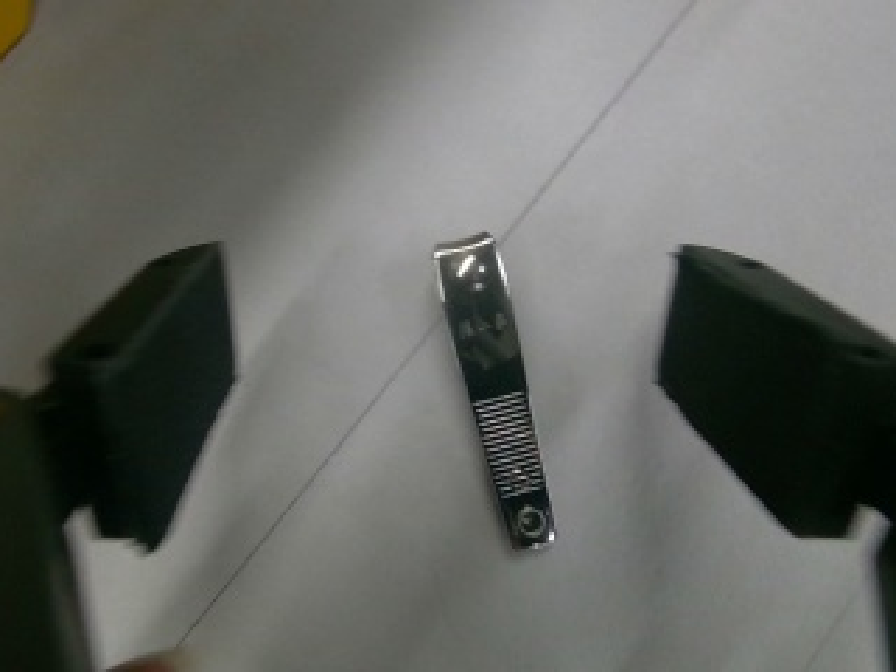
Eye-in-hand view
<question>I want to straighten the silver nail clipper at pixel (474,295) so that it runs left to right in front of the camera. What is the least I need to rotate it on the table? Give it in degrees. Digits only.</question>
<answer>77</answer>
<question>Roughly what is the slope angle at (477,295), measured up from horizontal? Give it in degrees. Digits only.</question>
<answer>10</answer>
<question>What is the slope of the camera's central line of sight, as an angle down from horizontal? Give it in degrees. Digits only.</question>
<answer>81</answer>
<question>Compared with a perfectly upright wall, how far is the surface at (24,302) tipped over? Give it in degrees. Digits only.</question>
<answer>90</answer>
